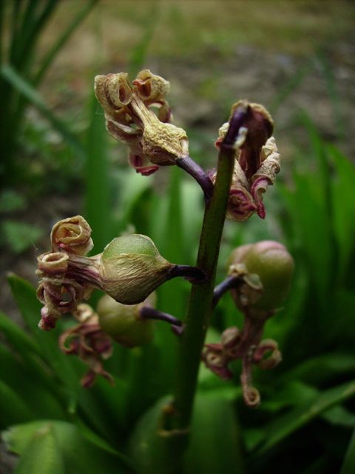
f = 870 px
<question>Hey, how wide's the flower stalk at 206,288?</question>
<answer>0.4 centimetres, roughly.</answer>
<question>Would a 3 centimetres slot accommodate the green seed pod at 267,273 widthwise? Write 1 for yes and 0 for no.</question>
<answer>1</answer>
<question>Give me the direct distance from the green seed pod at 267,273 to the flower stalk at 206,288.</question>
<answer>Best guess: 2.1 centimetres.</answer>
<question>What's the span of the pink-tinged dried flower at 100,271 along its longest direction?</question>
<answer>It comes to about 3.0 centimetres.</answer>
<question>Tell me the distance from the viewpoint to the green seed pod at 267,273.</question>
<answer>Maybe 19.2 centimetres.</answer>
